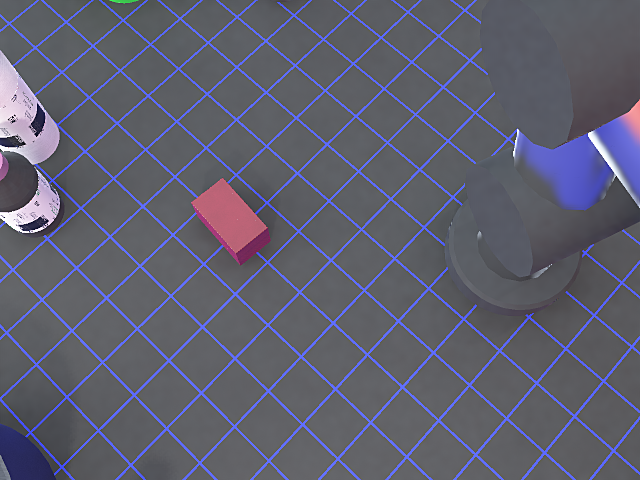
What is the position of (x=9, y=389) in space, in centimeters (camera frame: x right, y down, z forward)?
(-29.8, 14.3, 72.7)

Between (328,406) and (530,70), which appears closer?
(530,70)

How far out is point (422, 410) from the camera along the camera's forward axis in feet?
2.354

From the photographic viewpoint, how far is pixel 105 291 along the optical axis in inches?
29.76

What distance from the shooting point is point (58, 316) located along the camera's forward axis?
0.748 metres

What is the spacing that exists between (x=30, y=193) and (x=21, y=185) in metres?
0.013

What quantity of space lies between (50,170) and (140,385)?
0.250 meters

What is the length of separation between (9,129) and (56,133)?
77 mm

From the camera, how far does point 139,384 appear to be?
72.7 centimetres

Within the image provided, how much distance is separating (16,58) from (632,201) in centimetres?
65.4

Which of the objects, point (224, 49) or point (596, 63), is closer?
point (596, 63)

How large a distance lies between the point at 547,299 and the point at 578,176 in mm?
220

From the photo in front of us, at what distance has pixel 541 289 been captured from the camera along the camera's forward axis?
28.23 inches

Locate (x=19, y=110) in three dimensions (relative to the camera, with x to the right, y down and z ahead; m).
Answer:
(-0.283, -0.122, 0.714)

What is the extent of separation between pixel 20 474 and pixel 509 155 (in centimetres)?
46.7

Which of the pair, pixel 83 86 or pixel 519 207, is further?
pixel 83 86

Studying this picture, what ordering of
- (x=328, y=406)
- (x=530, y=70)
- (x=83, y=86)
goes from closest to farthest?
1. (x=530, y=70)
2. (x=328, y=406)
3. (x=83, y=86)

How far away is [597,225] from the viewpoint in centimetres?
57.2

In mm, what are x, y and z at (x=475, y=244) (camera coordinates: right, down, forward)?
(150, 4, 731)

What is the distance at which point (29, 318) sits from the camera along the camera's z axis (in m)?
0.748

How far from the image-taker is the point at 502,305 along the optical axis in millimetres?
715

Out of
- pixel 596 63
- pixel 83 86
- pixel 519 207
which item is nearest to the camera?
pixel 596 63

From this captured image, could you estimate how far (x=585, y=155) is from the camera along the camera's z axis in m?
0.501
